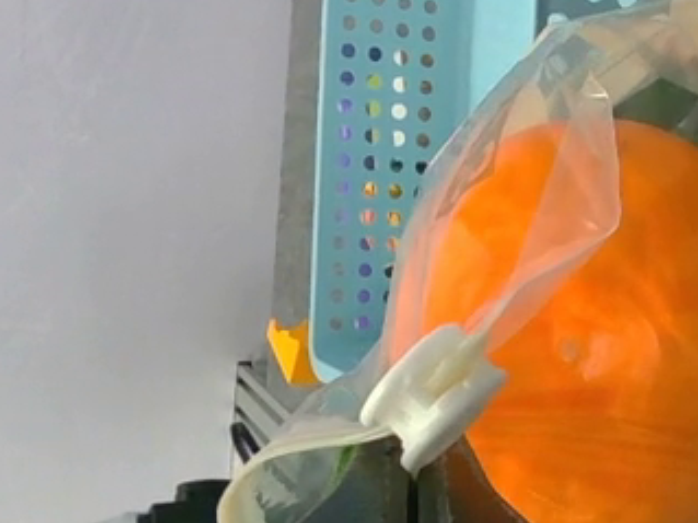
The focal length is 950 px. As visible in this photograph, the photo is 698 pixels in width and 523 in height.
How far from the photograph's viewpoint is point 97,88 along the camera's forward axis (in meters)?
0.851

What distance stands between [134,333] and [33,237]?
0.125 m

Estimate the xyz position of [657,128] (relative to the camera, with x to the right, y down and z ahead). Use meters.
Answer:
(0.051, -0.022, 0.153)

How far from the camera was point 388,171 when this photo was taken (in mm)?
534

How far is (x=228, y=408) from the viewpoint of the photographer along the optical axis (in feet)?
3.120

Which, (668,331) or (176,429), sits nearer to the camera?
(668,331)

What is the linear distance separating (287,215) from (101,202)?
0.569 ft

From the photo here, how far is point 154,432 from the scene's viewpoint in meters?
0.926

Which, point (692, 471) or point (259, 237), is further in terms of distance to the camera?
point (259, 237)

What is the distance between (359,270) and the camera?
53.4cm

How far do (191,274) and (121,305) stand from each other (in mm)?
70

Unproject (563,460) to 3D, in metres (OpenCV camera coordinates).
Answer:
(0.031, 0.029, 0.134)

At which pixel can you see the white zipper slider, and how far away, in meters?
[434,388], 0.124 meters

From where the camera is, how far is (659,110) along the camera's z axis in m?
0.156

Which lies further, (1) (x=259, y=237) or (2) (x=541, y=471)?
(1) (x=259, y=237)

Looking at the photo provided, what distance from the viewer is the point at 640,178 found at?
0.475 ft

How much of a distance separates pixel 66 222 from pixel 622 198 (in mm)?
775

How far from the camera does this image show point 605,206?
14.0 centimetres
